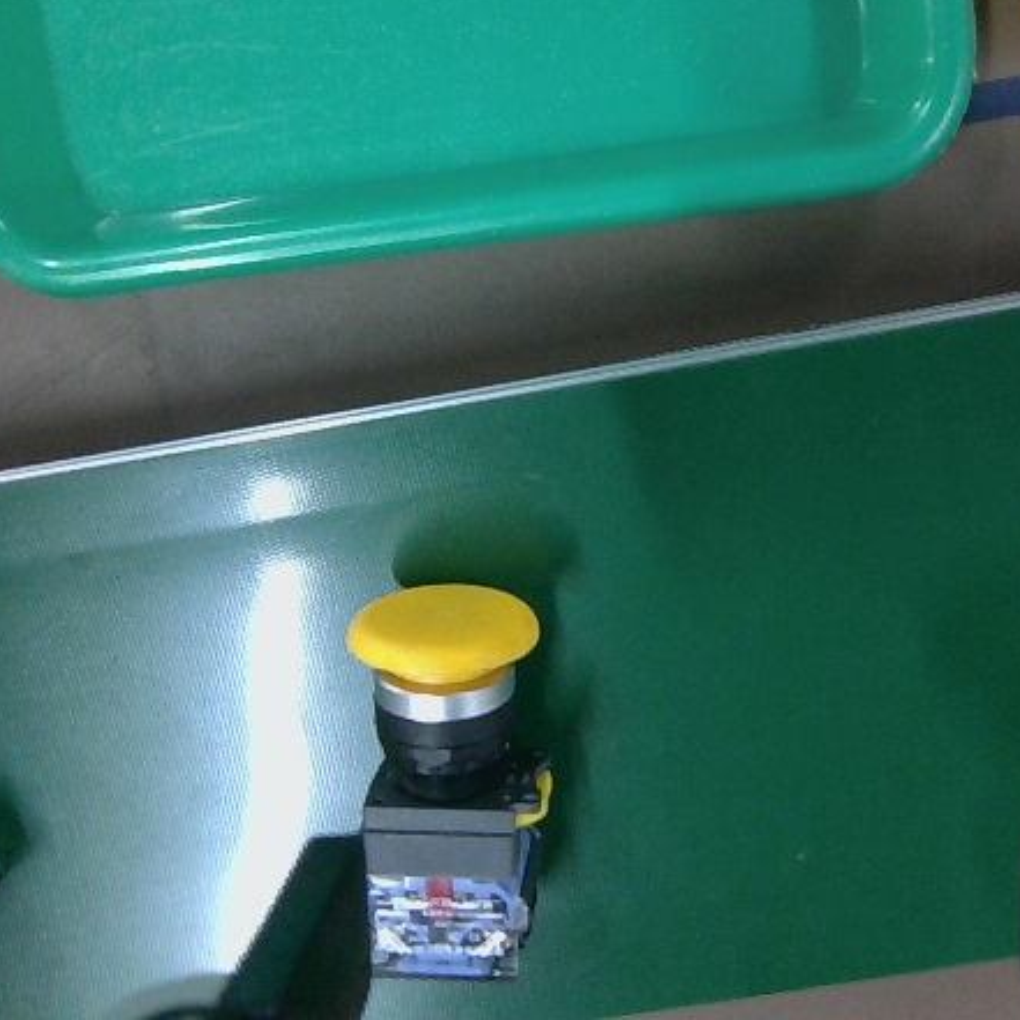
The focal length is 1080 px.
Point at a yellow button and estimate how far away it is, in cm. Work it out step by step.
Location: (435, 632)
Endpoints: (348, 634), (537, 634)
Apparent span = 537 - 348 = 189 px
Physical span: about 3.9 cm
Depth = focal length * physical span / apparent span = 1080 * 3.9 / 189 = 22.3 cm
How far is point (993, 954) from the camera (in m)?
0.25
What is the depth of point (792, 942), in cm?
25.0
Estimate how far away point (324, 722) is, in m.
0.24
